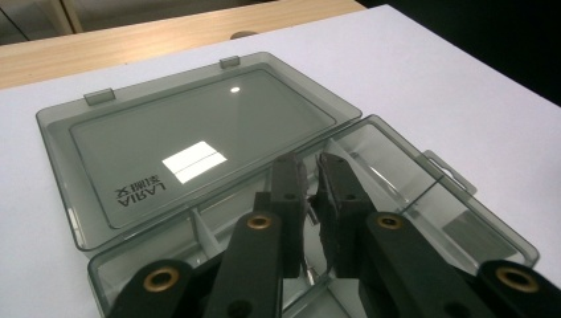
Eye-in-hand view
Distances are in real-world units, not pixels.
Q1. How long would a straight line from point x=123, y=105 to point x=15, y=224 be?
A1. about 10.6 centimetres

Q2. which one closer to camera, point x=62, y=243 or point x=267, y=137?
A2. point x=62, y=243

Q3. Which is nearer to us in this shot, point x=510, y=29 or point x=0, y=97?
A3. point x=0, y=97

